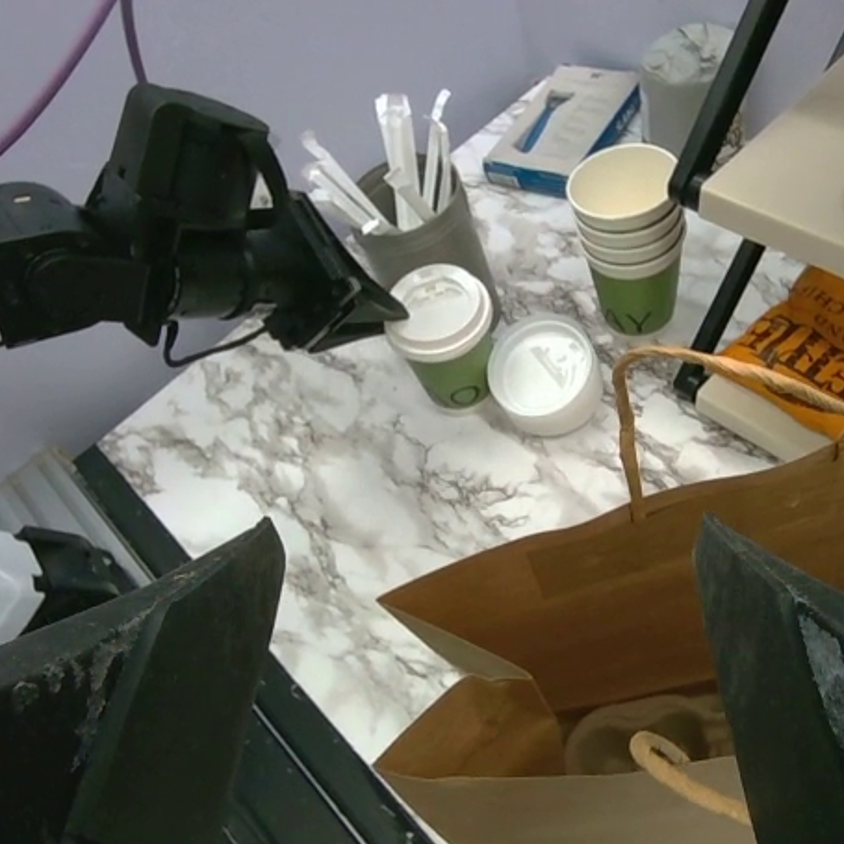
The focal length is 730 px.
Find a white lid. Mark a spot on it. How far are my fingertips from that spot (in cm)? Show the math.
Where the fingertips would meet: at (485, 545), depth ≈ 14.9 cm
White lid: at (449, 306), depth ≈ 58.1 cm
Ahead = object depth − fingertip depth = 58.1 − 14.9 = 43.2 cm
Right of the fingertips ≈ -4.6 cm
Down from the fingertips ≈ -13.3 cm
Distance = √(ahead² + right² + down²) = √(43.2² + (-4.6)² + (-13.3)²) = 45.4 cm
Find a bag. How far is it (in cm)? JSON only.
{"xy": [561, 592], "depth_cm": 28.0}
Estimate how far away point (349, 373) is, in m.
0.73
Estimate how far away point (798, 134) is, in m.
0.44
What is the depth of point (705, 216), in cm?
43.9
